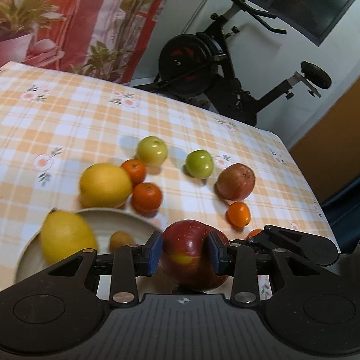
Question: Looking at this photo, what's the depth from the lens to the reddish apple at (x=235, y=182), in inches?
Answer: I'd estimate 12.5 in.

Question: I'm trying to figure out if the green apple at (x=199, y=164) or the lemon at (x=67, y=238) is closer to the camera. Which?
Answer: The lemon is closest.

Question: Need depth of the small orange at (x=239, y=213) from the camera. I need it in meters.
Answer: Estimated at 0.305 m.

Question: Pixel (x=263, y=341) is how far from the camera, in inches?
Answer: 1.5 in.

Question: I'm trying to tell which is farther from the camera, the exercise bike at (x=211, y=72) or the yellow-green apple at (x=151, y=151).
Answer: I'd go with the exercise bike.

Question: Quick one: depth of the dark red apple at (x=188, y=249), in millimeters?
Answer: Close to 143 mm.

